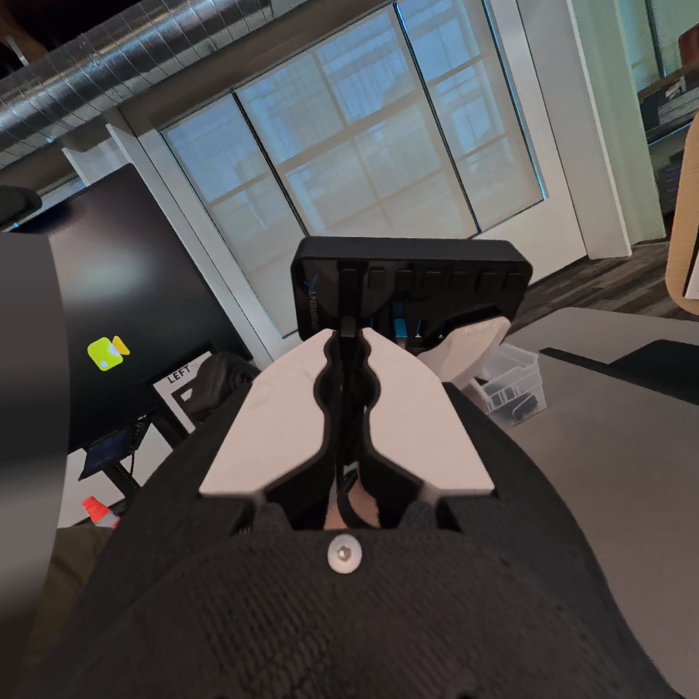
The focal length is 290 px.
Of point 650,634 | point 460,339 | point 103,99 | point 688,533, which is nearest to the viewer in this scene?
point 460,339

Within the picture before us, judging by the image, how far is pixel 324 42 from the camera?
2.478 metres

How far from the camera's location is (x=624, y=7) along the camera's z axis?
262.8cm

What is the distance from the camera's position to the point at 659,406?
1.287 ft

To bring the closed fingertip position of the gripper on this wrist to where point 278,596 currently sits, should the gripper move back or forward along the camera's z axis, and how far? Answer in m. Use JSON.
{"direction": "back", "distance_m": 0.100}

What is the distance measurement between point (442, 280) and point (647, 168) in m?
3.762

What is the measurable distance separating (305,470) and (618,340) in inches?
27.74

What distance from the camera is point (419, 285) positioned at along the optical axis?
134mm

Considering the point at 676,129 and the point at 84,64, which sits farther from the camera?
the point at 676,129

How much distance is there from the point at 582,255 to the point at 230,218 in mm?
3509

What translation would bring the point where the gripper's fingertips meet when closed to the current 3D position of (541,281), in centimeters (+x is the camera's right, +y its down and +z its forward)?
(202.2, -70.3, 294.1)

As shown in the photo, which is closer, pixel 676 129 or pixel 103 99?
pixel 103 99

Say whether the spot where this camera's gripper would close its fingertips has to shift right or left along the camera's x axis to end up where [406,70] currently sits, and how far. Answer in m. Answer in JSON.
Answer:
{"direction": "right", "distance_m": 0.505}

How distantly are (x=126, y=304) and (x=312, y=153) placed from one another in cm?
217.1

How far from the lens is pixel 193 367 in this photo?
0.849 metres

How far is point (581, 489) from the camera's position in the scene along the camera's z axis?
34.7 cm

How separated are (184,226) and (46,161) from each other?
1.094m

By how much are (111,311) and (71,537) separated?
1368mm

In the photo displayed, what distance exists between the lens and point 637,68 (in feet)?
9.037

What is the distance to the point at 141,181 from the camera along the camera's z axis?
1240 mm

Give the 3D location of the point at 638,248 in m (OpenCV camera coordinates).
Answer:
(2.648, -0.926, 2.688)

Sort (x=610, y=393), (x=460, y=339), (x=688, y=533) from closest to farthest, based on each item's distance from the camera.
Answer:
(x=460, y=339) → (x=688, y=533) → (x=610, y=393)

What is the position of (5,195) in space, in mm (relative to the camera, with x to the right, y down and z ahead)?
(-1311, -587, 1117)

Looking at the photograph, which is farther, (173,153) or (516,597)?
(173,153)

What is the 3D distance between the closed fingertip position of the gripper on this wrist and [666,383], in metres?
0.533

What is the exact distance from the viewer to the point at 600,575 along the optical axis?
51mm

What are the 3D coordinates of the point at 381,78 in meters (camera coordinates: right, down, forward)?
(0.284, -2.391, 2.586)
